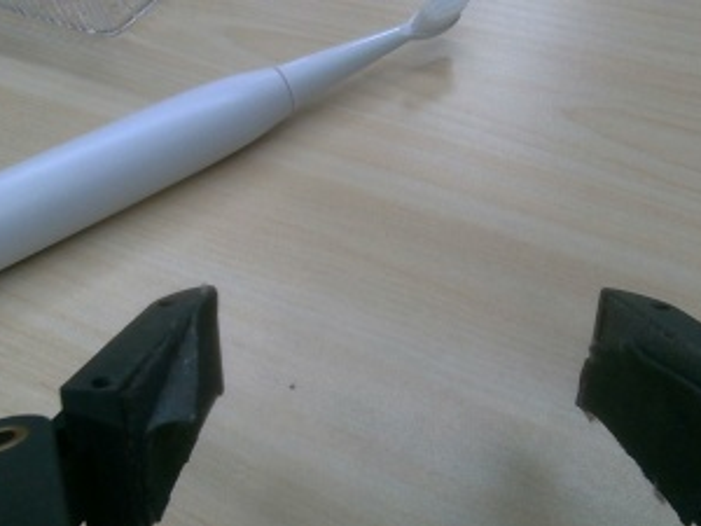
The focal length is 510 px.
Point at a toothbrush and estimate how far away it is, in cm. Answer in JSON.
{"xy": [108, 141], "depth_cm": 15.5}
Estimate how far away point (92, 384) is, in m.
0.06
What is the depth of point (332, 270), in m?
0.15
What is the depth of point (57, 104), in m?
0.20
